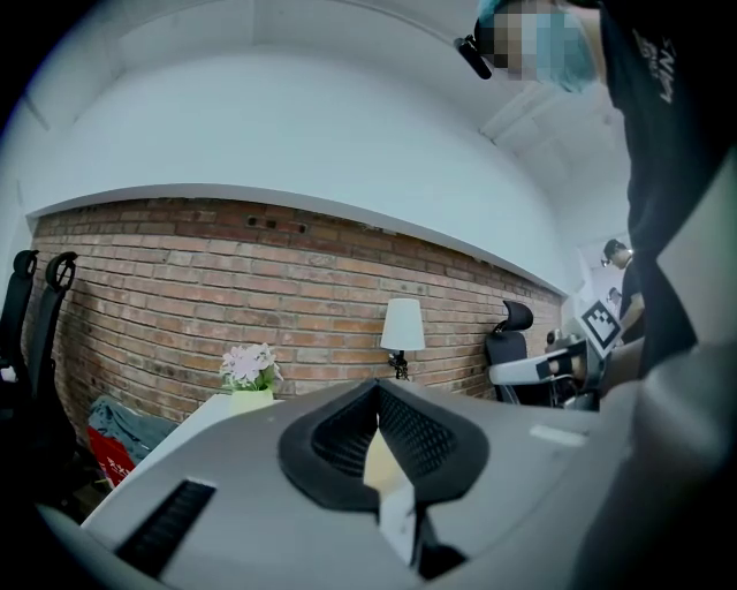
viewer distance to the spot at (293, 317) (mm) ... 584
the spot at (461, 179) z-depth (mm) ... 814
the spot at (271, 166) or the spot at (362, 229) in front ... spot at (271, 166)
